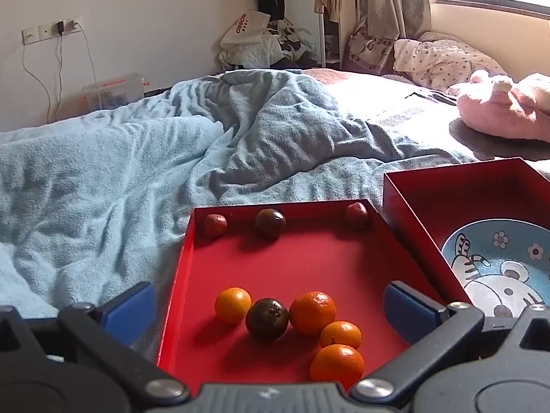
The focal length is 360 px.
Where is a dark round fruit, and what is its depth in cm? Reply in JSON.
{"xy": [266, 317], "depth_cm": 28.3}
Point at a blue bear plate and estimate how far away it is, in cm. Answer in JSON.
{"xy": [508, 265], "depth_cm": 35.0}
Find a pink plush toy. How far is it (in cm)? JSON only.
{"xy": [537, 108], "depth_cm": 73.3}
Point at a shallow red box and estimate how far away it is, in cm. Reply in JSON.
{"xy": [427, 204], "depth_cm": 45.1}
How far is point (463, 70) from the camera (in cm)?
176.2
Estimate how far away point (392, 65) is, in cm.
200.0
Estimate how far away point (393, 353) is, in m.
0.27
